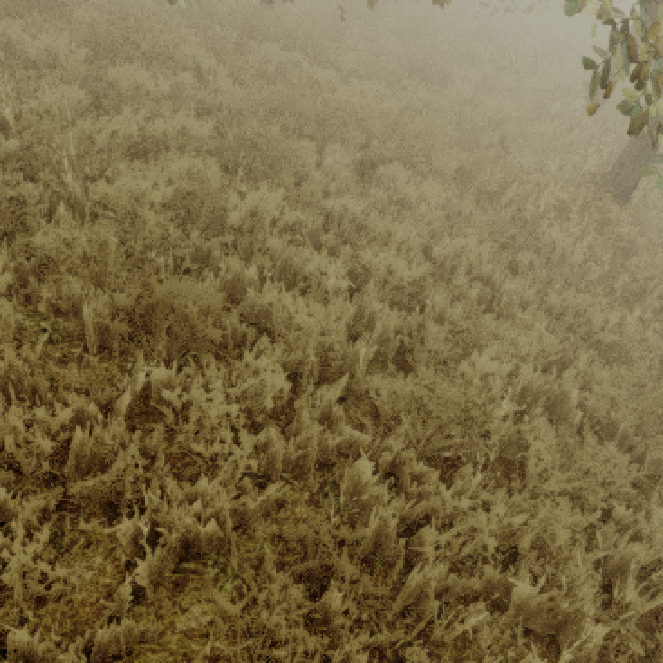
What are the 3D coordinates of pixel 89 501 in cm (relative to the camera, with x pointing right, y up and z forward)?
(-122, -86, 308)

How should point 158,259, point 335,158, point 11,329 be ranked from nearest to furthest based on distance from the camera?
1. point 11,329
2. point 158,259
3. point 335,158

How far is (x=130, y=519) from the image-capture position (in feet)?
10.5

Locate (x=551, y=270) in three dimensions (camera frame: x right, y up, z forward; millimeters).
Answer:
(2459, 689, 6231)

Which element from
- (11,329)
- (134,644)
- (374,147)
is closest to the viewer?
(134,644)

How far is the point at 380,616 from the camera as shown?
3096 mm

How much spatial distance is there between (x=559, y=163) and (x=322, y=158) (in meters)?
3.37

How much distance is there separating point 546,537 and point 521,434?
0.95 metres

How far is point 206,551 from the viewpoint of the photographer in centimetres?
313

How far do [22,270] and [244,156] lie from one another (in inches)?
101

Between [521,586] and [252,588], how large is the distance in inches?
55.6

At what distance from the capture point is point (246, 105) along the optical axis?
21.0ft

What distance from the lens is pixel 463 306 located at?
4547 mm

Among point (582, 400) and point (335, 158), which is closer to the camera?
point (582, 400)

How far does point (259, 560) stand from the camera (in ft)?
10.4

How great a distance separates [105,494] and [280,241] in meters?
2.32

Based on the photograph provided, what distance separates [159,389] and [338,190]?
3010mm

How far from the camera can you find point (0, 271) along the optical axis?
3.72 metres

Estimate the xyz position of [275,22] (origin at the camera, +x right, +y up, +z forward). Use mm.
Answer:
(-869, 4974, 9249)

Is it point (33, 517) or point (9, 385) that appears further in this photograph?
point (9, 385)

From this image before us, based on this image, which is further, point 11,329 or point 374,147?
point 374,147

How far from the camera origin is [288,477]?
360 centimetres

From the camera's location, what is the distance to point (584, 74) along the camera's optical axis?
11851 millimetres
